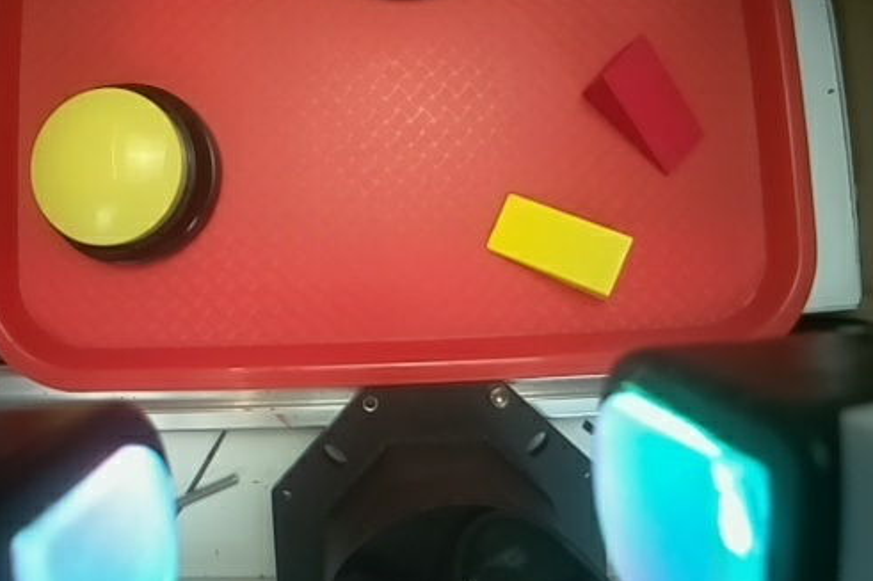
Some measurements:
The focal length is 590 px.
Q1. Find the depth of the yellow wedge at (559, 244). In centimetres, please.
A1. around 27.6 centimetres

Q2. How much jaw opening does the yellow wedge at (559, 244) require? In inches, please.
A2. around 1.2 inches

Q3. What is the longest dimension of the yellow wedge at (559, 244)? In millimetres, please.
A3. around 61 millimetres

